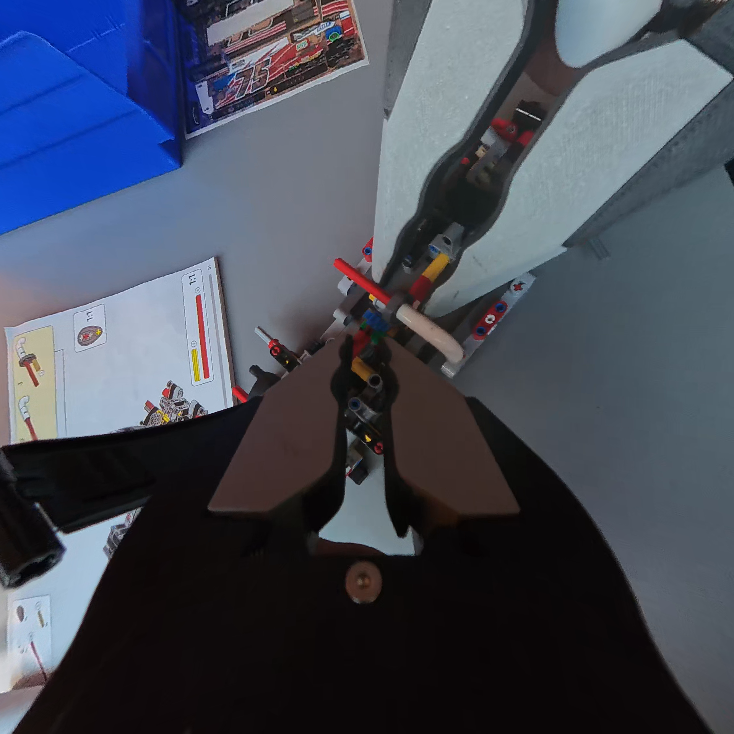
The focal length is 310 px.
### Depth-wise, which is further back, the booklet at pixel [119, 357] or the tan bent tube at pixel [429, 332]? Tell me briefly.
the booklet

### Tell me the distance from the viewpoint to the blue bin at pixel [79, 99]. [millimetres] Roughly is fine. Tell me briefly.
Roughly 189 millimeters.

### Are the camera and pixel [525, 651] separated by more than 83 millimeters? True or false?
false

### is pixel [9, 653] more distant from the lens than the desk at pixel [595, 397]
True or false?
true

